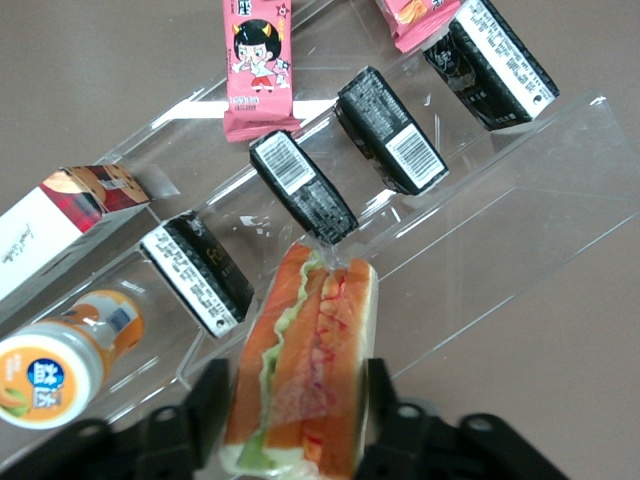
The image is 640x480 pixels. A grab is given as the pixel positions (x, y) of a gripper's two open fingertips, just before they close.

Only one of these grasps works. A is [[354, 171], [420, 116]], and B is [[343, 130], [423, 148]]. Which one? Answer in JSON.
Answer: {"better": "A", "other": "too_narrow"}

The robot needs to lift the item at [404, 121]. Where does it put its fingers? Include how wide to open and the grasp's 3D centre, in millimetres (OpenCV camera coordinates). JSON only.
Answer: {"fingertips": [[351, 166], [416, 112]], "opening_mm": 53, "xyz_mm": [38, -64, 245]}

